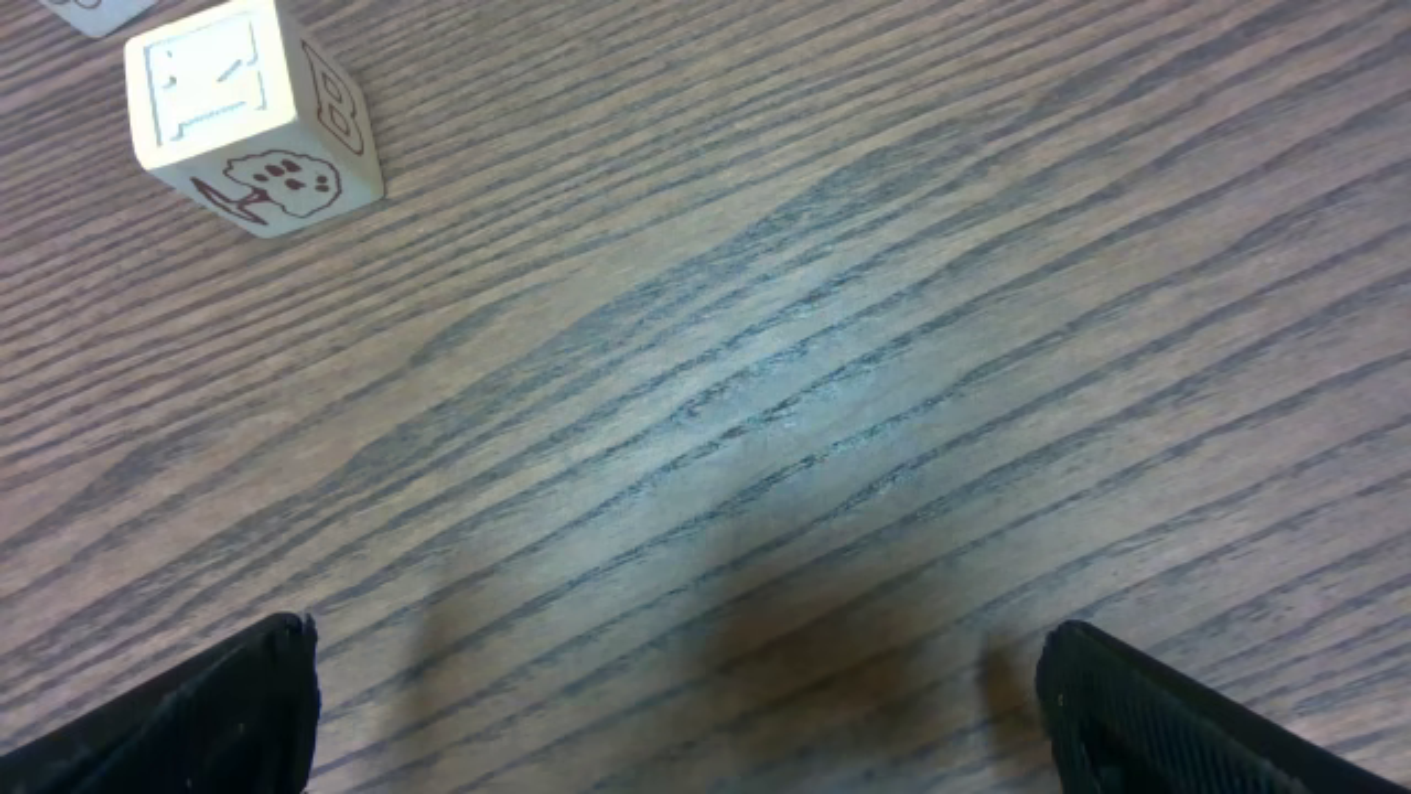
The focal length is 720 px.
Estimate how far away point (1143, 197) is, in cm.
13.6
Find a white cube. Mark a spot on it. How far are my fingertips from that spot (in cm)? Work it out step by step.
Where the fingertips would meet: pixel (696, 656), depth ≈ 9.5 cm
White cube: pixel (248, 109), depth ≈ 12.6 cm
Ahead = object depth - fingertip depth = 12.6 - 9.5 = 3.1 cm
Right of the fingertips ≈ -8.0 cm
Down from the fingertips ≈ -8.5 cm
Straight-line distance = √(ahead² + right² + down²) = √(3.1² + (-8.0)² + (-8.5)²) = 12.1 cm
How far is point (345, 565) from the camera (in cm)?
13.9
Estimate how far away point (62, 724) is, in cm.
13.9
